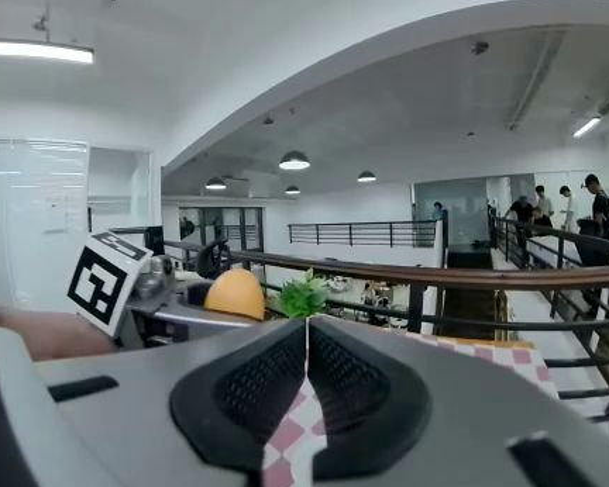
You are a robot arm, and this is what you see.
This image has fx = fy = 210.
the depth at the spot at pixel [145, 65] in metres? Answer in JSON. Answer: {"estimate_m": 2.06}
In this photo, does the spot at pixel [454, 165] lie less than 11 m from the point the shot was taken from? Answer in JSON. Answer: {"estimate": true}
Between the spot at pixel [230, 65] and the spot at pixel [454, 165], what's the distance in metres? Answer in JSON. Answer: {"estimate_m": 5.67}
